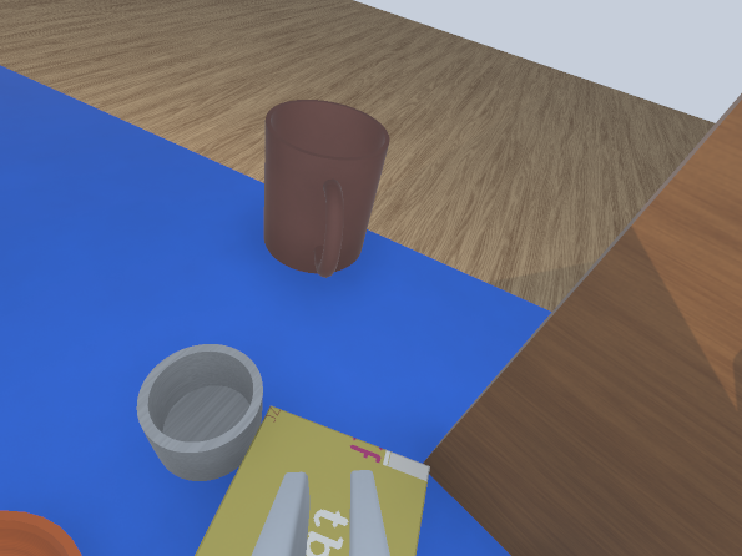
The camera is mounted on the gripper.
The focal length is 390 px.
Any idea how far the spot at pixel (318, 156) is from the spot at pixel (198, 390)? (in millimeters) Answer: About 139 mm.
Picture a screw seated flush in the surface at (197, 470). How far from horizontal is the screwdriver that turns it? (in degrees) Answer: About 1°.
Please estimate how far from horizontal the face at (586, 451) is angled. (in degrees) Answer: About 90°.
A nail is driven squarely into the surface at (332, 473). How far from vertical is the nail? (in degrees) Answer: About 0°.
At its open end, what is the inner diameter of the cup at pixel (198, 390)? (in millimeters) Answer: About 42 mm.
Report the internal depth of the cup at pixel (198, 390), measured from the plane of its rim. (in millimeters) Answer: About 32 mm.
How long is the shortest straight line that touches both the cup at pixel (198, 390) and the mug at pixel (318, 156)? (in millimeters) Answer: About 69 mm.
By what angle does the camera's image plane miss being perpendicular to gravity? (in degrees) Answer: About 46°.
